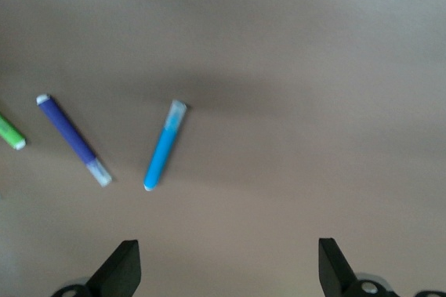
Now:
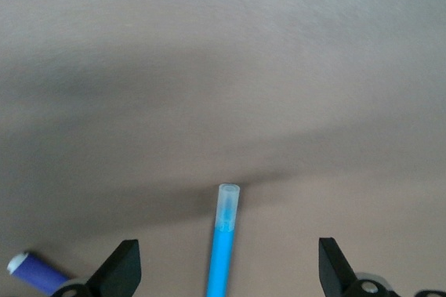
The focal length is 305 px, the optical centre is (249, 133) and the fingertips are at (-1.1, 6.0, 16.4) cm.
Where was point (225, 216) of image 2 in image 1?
[171, 121]
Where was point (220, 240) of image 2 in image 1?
[164, 136]
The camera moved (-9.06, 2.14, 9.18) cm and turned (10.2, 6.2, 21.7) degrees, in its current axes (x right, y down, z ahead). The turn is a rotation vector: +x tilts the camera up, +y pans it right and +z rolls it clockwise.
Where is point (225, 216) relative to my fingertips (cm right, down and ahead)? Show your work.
Match in image 1: (171, 121)
Lens distortion: small
With the camera's turn undone = (171, 121) rotated by (-10.2, -6.2, -21.7) degrees = (145, 213)
Disparity in x = 145 - 225 = -80 px
Pixels from centre = 145 - 249 = -104 px
Depth = (focal length * move right - pixels from centre * move ahead) / disparity = (305 * (-9.06) - (-104) * 9.18) / (-80) = (-2763.3 - (-954.72)) / (-80) = -1808.58 / (-80) = 22.6 cm
Right of the camera = (x - centre x) * depth / focal length = (225 - 249) * 22.6 / 305 = -1.8 cm
Down from the camera = (y - centre y) * depth / focal length = (216 - 133) * 22.6 / 305 = 6.2 cm
Offset = (right, down, depth) - fingertips = (-1.8, 6.2, 22.6) - (-1.1, 6.0, 16.4) = (-0.7, 0.2, 6.2) cm
Between the fingers? no
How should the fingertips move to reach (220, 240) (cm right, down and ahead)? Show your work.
Match in image 1: (164, 136)
Lens distortion: small
With the camera's turn undone = (164, 136) rotated by (-10.2, -6.2, -21.7) degrees = (143, 231)
Disparity in x = 143 - 220 = -77 px
Pixels from centre = 143 - 249 = -106 px
Depth = (focal length * move right - pixels from centre * move ahead) / disparity = (305 * (-9.06) - (-106) * 9.18) / (-77) = (-2763.3 - (-973.08)) / (-77) = -1790.22 / (-77) = 23.2 cm
Right of the camera = (x - centre x) * depth / focal length = (220 - 249) * 23.2 / 305 = -2.2 cm
Down from the camera = (y - centre y) * depth / focal length = (240 - 133) * 23.2 / 305 = 8.1 cm
Offset = (right, down, depth) - fingertips = (-2.2, 8.1, 23.2) - (-1.1, 6.0, 16.4) = (-1.1, 2.1, 6.8) cm
Between the fingers? no
